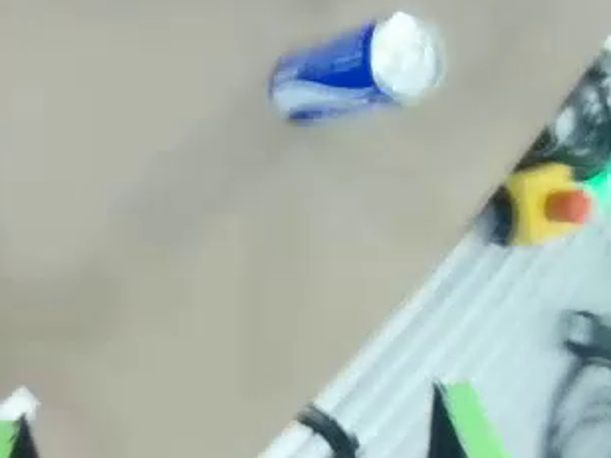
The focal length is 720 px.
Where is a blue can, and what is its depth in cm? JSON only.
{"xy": [358, 70], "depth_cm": 39.9}
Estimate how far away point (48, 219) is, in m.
0.445
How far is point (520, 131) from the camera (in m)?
0.583
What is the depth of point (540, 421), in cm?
77.7
